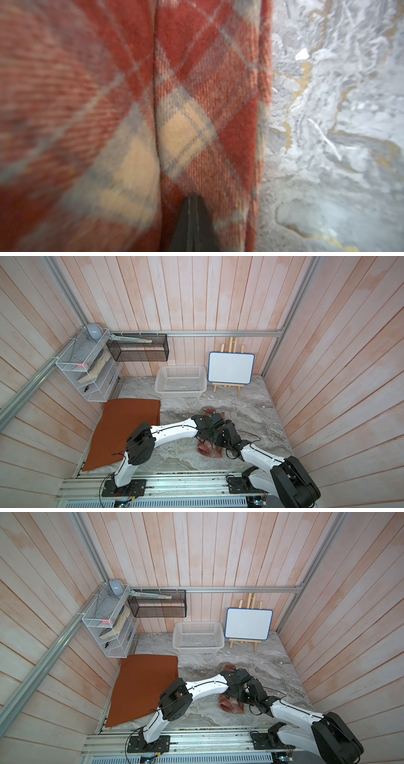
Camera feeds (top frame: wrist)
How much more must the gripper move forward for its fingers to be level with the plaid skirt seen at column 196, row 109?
0.7in

